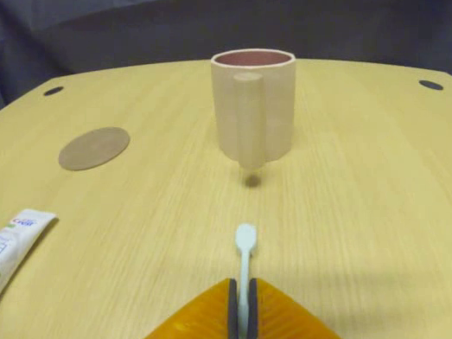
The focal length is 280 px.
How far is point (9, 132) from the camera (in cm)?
35.0
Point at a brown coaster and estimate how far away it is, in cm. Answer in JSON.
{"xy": [94, 148], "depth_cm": 28.4}
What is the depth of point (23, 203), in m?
0.209
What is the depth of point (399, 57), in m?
0.527
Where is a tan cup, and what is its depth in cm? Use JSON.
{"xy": [253, 105], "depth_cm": 19.0}
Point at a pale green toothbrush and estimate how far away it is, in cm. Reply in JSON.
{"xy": [245, 252], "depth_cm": 16.1}
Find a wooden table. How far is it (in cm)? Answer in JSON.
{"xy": [394, 191], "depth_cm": 21.0}
